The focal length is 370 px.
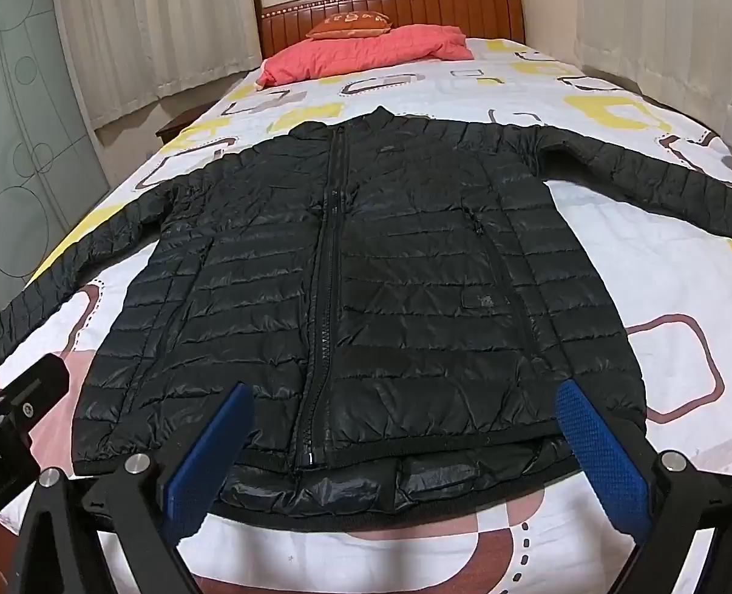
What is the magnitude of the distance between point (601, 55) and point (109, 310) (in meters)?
1.309

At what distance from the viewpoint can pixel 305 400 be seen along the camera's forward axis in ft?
0.793

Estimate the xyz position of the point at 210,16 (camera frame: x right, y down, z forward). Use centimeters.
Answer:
(-86.1, -142.8, 140.9)

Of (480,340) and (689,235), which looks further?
(689,235)

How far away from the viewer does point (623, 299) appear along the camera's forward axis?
0.959 feet

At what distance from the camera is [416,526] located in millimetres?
188

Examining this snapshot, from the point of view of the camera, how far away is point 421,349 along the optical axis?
0.898 feet

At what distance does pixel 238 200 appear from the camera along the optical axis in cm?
50.1

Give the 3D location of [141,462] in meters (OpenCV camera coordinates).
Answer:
(-0.053, 0.038, 0.069)

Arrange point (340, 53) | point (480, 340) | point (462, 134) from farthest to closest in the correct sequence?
point (340, 53)
point (462, 134)
point (480, 340)

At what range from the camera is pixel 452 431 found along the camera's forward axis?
0.696 feet

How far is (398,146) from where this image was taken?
1.866ft

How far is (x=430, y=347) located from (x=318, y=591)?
0.190 metres

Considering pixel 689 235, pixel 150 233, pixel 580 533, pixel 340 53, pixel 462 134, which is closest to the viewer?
pixel 580 533

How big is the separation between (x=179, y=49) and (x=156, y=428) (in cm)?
206.0

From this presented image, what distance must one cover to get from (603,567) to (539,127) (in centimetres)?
59.0

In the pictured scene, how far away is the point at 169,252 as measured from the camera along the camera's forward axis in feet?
1.422

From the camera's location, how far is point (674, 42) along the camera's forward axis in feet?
1.524

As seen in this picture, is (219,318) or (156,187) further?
(156,187)

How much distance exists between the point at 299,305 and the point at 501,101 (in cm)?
69.5

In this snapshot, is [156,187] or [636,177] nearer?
[636,177]

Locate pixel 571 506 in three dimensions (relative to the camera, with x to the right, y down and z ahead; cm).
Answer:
(11.9, 12.9, 17.4)

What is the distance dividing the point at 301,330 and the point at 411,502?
0.533ft
